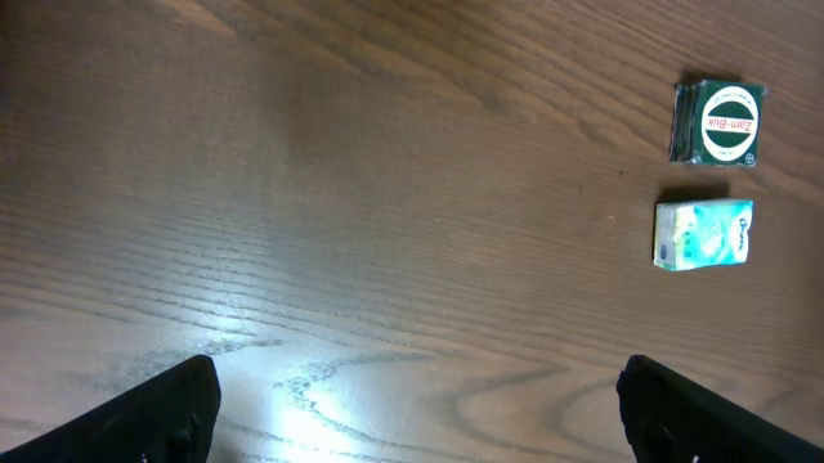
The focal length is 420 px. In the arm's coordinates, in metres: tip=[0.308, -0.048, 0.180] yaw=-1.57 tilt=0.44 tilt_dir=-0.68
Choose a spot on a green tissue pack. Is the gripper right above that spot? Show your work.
Green tissue pack: at (702, 226)
Where the gripper would land: (330, 250)
Gap right in the picture ~ 0.286 m
Gap up in the picture ~ 0.013 m
Picture right, in the arm's axes = (cos(yaw), sin(yaw)) = (cos(-1.57), sin(-1.57)) = (0.001, -1.000)
Picture up, in the arm's axes = (-sin(yaw), cos(yaw)) = (1.000, 0.001)
Move = gap right * picture right + gap up * picture up = 0.286 * (0.001, -1.000) + 0.013 * (1.000, 0.001) = (0.013, -0.286) m
Goal = tip + move = (0.308, -0.048) + (0.013, -0.286) = (0.321, -0.334) m
Distance to move = sqrt(0.013**2 + (-0.286)**2) = 0.286 m
Lined up (within 0.02 m)? 0.286 >= 0.02, so no
